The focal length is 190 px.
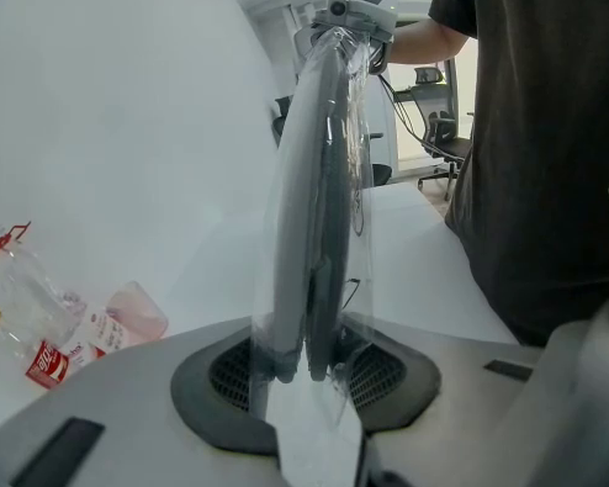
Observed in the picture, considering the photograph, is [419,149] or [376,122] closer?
[376,122]

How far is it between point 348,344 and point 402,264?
236 mm

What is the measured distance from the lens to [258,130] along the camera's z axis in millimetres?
984

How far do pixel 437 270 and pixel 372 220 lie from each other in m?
0.172

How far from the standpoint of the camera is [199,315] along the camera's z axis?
31.5cm

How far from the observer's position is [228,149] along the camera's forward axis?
2.185 ft

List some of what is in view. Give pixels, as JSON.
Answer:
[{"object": "grey footwear", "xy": [319, 167]}, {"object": "clear plastic bag", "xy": [355, 259]}]

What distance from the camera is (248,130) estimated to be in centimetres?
85.4

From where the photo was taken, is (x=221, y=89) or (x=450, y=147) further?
(x=450, y=147)

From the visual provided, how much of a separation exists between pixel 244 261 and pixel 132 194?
28.2 centimetres

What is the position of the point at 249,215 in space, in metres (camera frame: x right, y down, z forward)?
(-0.174, -0.088, 0.569)

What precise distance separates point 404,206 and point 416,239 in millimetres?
112

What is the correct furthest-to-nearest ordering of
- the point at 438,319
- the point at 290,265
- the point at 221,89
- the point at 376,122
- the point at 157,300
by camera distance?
the point at 376,122
the point at 221,89
the point at 157,300
the point at 438,319
the point at 290,265

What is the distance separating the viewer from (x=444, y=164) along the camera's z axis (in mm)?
1667

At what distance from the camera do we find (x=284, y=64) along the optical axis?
1.446 metres

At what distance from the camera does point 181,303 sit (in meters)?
0.345

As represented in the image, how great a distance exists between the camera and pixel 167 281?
0.374 meters

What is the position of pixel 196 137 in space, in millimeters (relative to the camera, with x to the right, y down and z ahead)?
(-344, -330, 483)
